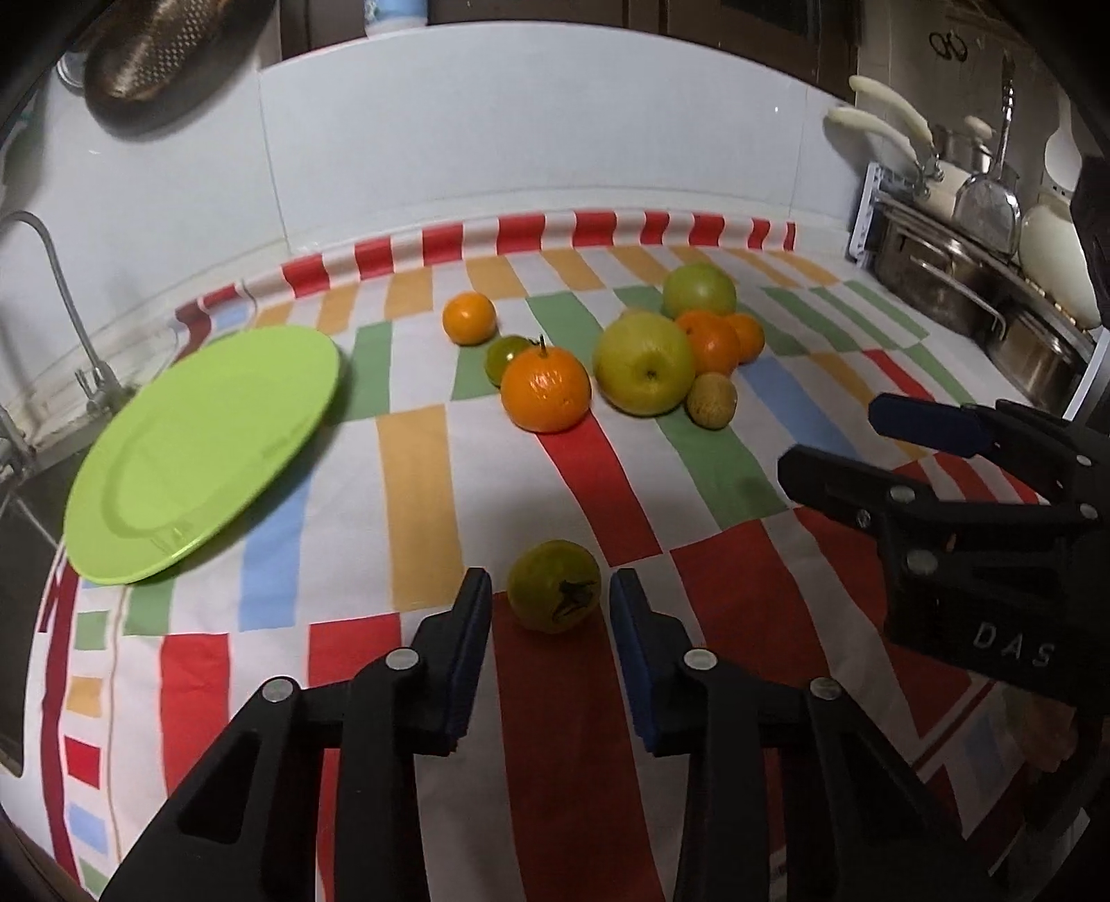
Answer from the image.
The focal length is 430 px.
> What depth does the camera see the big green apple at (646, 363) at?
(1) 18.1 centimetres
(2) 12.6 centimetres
(1) 18.1 centimetres
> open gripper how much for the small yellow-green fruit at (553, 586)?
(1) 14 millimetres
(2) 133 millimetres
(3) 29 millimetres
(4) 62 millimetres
(3) 29 millimetres
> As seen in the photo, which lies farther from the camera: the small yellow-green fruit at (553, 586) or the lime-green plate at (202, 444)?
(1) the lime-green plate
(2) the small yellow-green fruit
(1) the lime-green plate
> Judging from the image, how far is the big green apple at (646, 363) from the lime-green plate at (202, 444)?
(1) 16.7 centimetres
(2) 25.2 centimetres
(2) 25.2 centimetres
